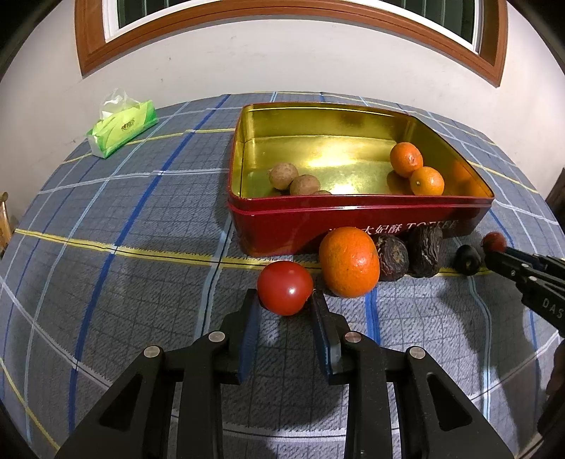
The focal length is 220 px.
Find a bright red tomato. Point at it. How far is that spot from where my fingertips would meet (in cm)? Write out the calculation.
Where the fingertips would meet: pixel (283, 295), depth ≈ 13.1 cm
Bright red tomato: pixel (285, 287), depth ≈ 10.9 cm
Ahead = object depth - fingertip depth = 10.9 - 13.1 = -2.2 cm
Right of the fingertips ≈ 0.1 cm
Down from the fingertips ≈ -1.0 cm
Distance = sqrt(ahead^2 + right^2 + down^2) = sqrt((-2.2)^2 + 0.1^2 + (-1.0)^2) = 2.4 cm
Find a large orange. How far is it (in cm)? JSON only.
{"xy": [349, 261], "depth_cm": 10.7}
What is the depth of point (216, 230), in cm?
16.5
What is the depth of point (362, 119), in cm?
24.0
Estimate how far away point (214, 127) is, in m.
0.291
